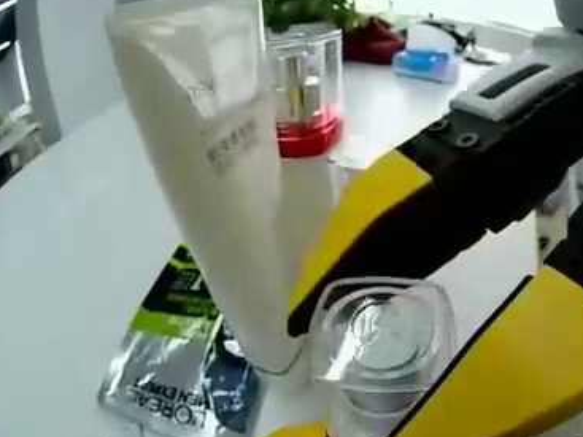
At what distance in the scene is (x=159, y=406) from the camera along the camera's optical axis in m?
0.172

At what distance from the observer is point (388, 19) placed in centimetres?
90.0

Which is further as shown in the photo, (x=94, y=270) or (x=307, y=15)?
(x=307, y=15)

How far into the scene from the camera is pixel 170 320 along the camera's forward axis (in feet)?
0.735

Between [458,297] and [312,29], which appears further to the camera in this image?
[312,29]

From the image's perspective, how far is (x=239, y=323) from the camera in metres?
0.127

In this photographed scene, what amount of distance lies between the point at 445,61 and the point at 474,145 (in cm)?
72.1

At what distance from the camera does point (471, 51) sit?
108.8 cm

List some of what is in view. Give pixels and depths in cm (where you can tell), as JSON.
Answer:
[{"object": "white table", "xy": [23, 317]}, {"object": "tall cream tube", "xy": [223, 158], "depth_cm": 9.0}]

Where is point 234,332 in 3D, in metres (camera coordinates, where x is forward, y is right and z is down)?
(0.135, -0.025, 0.046)

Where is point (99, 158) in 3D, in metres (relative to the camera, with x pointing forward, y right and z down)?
(0.560, -0.370, -0.127)

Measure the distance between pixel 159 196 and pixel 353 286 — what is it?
356 mm

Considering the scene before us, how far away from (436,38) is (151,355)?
80.5cm

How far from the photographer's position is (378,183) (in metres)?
0.076

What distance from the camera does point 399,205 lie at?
6.8cm

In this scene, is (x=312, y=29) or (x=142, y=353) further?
(x=312, y=29)

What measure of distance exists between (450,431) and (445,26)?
1.506m

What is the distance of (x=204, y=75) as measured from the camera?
0.261 feet
